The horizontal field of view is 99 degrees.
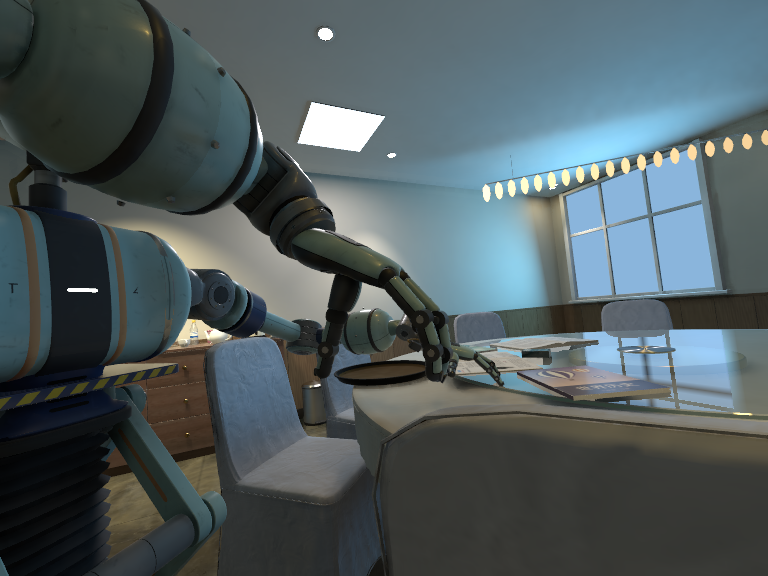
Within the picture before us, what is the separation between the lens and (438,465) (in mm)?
211

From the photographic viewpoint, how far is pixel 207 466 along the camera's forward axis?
2.352 m

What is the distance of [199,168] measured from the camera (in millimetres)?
215

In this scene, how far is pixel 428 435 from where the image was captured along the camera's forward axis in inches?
8.35

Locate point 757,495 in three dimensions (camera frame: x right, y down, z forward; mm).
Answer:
(151, 84, 132)

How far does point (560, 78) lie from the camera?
7.878 feet

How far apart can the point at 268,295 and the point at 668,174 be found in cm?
469.4

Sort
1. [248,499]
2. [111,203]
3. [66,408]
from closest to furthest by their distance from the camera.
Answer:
[66,408], [248,499], [111,203]

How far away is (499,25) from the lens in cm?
189.8

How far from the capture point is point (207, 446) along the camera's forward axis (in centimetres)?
253.7

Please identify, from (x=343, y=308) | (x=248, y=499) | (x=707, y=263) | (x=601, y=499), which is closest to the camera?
(x=601, y=499)

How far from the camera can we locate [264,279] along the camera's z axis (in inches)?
129.85

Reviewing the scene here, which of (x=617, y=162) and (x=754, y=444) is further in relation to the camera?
(x=617, y=162)

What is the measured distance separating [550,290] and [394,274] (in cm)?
536.7

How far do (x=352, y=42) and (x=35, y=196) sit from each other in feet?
6.631

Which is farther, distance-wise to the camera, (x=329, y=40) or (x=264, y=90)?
(x=264, y=90)

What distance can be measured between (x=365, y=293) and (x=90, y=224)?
3.291m

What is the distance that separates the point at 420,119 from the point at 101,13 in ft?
9.679

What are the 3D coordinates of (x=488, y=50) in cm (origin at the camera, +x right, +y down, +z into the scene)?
(66.5, -151.1, 207.9)

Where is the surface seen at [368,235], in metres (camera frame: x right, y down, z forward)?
(-0.181, -0.614, 3.825)

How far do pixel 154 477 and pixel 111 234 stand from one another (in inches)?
14.08

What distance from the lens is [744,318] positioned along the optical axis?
327.1 centimetres
